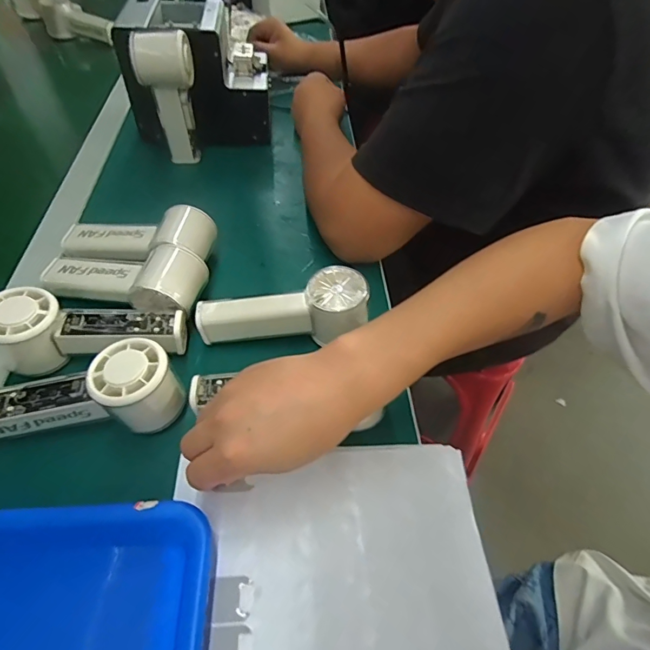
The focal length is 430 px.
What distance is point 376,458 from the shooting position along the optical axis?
0.33 m

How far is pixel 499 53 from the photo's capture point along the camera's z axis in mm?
332

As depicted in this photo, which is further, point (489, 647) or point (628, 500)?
point (628, 500)

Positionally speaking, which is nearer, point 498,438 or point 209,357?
point 209,357

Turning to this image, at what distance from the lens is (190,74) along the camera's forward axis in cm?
50.2

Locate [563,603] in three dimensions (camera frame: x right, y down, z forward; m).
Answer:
(0.230, 0.269, 0.414)

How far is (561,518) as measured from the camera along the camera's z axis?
1108 mm

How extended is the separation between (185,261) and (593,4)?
37.6 centimetres

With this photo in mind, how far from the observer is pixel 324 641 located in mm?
264

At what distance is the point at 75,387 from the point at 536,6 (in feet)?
1.46

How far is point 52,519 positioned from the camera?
28.3 cm

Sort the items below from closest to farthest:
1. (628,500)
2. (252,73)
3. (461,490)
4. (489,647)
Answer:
(489,647)
(461,490)
(252,73)
(628,500)

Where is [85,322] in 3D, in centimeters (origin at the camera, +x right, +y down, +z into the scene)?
(-20.3, -0.3, 36.4)

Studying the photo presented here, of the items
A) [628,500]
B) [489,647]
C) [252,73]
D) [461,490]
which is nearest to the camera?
[489,647]

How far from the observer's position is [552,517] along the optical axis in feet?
3.65

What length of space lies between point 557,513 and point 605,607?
0.83 meters

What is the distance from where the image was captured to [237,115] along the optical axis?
1.929ft

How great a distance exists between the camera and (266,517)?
302 millimetres

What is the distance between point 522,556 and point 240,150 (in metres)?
1.13

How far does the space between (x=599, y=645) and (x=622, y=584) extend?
0.08 meters

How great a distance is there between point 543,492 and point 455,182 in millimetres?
1054

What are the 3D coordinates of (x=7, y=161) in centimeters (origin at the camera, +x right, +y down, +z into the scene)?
(-81.1, -41.6, 109.4)

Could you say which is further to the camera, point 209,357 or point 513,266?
point 209,357
